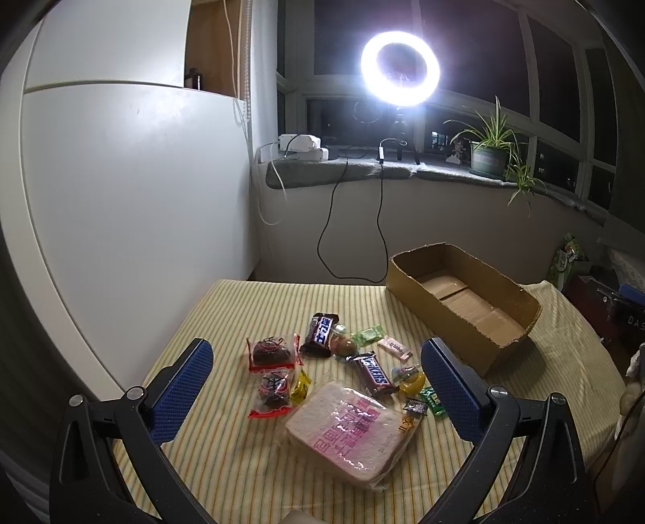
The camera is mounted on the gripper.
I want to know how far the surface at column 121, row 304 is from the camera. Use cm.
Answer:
Looks like 24.9 centimetres.
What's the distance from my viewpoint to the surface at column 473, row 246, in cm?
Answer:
I'd say 71.4 centimetres.
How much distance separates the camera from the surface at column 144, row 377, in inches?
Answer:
The depth is 10.8 inches.
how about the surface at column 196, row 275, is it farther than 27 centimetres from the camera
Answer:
yes
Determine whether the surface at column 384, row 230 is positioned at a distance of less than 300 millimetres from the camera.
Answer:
no
